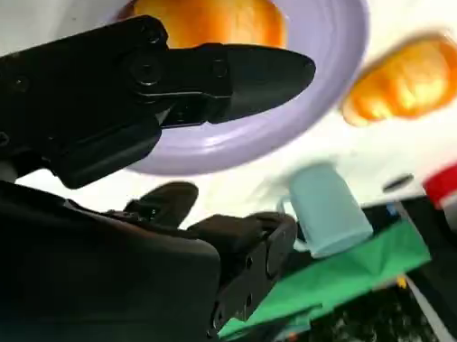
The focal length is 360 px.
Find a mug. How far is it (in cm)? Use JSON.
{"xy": [332, 220], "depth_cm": 41.1}
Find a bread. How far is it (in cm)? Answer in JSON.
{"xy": [204, 5], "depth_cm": 17.2}
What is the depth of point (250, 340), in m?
1.20
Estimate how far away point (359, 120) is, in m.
0.33
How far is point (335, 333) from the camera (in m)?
4.33
